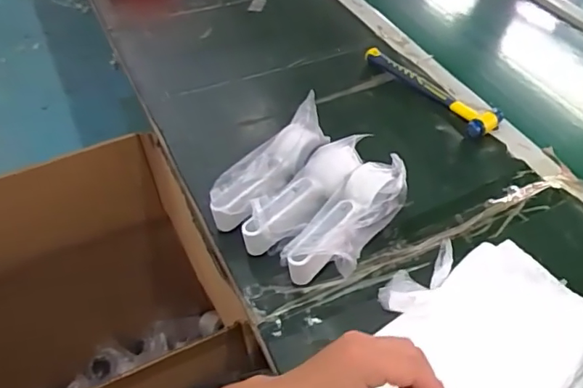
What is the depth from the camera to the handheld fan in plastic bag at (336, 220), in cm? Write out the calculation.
Opposite edges: (404, 164), (295, 285)
Real span across the line of sight: about 18.1 cm
Apparent span = sqrt((404 - 295)^2 + (285 - 164)^2) = 163 px
Focal length: about 530 px
Distance = focal length * real span / apparent span = 530 * 18.1 / 163 = 58.9 cm
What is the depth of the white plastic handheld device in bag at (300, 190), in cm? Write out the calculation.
Opposite edges: (245, 245), (369, 134)
Real span across the line of sight: about 18.7 cm
Apparent span = sqrt((369 - 245)^2 + (245 - 134)^2) = 166 px
Distance = focal length * real span / apparent span = 530 * 18.7 / 166 = 59.7 cm
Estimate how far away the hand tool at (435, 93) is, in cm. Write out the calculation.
Opposite edges: (365, 60), (498, 128)
Real span across the line of sight: about 22.0 cm
Apparent span = sqrt((498 - 365)^2 + (128 - 60)^2) = 149 px
Distance = focal length * real span / apparent span = 530 * 22.0 / 149 = 78.3 cm
